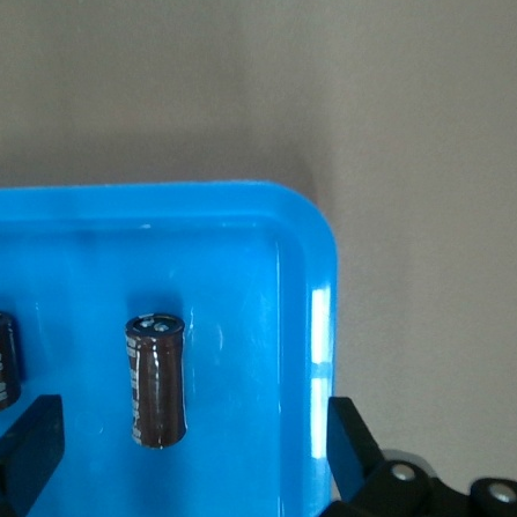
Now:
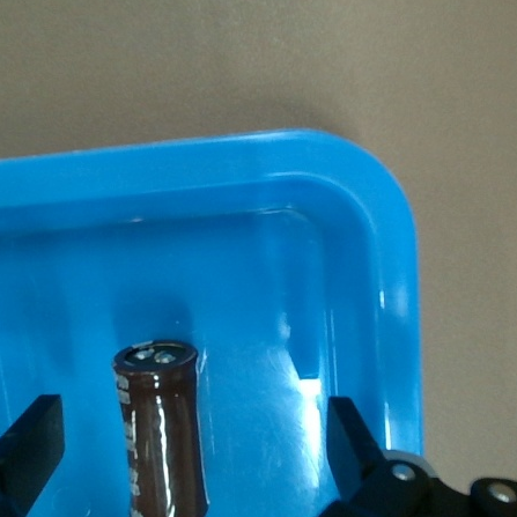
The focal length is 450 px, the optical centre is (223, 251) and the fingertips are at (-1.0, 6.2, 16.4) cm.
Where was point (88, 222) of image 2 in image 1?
[111, 229]
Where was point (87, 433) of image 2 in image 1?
[103, 375]
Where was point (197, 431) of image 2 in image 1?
[181, 379]
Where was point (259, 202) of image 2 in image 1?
[236, 225]
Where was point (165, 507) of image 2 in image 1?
[156, 427]
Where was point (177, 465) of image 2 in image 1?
[166, 401]
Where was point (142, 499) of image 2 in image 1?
[141, 421]
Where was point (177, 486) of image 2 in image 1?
[165, 414]
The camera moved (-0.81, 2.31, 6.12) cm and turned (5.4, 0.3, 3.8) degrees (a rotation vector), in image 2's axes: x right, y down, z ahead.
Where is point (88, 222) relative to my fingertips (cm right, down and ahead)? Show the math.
In image 1: (111, 229)
Lens distortion: small
With the camera's turn undone = (111, 229) rotated by (-5.4, -0.3, -3.8) degrees = (109, 279)
Shift in y = 279 - 222 = 57 px
Pixels from centre = 279 - 251 = 28 px
Depth = (focal length * move down - pixels from centre * move ahead) / shift = (450 * 2.31 - 28 * 6.12) / 57 = (1039.5 - 171.36) / 57 = 868.14 / 57 = 15.2 cm
Right of the camera = (x - centre x) * depth / focal length = (88 - 223) * 15.2 / 450 = -4.6 cm
Down from the camera = (y - centre y) * depth / focal length = (222 - 251) * 15.2 / 450 = -1.0 cm
From the fingertips = (right, down, depth) - fingertips = (-4.6, -1.0, 15.2) - (-1.0, 6.2, 16.4) = (-3.6, -7.2, -1.2) cm
Between the fingers? no
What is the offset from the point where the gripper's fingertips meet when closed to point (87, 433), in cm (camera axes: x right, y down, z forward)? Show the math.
In image 1: (103, 375)
Lens distortion: small
With the camera's turn undone = (103, 375) rotated by (-5.4, -0.3, -3.8) degrees = (107, 430)
Shift in x = 107 - 87 = 20 px
Pixels from centre = 107 - 223 = -116 px
Depth = (focal length * move right - pixels from centre * move ahead) / shift = (450 * (-0.81) - (-116) * 6.12) / 20 = (-364.5 - (-709.92)) / 20 = 345.42 / 20 = 17.3 cm
Right of the camera = (x - centre x) * depth / focal length = (87 - 223) * 17.3 / 450 = -5.2 cm
Down from the camera = (y - centre y) * depth / focal length = (433 - 251) * 17.3 / 450 = 7.0 cm
From the fingertips = (right, down, depth) - fingertips = (-5.2, 7.0, 17.3) - (-1.0, 6.2, 16.4) = (-4.2, 0.8, 0.9) cm
Between the fingers? maybe
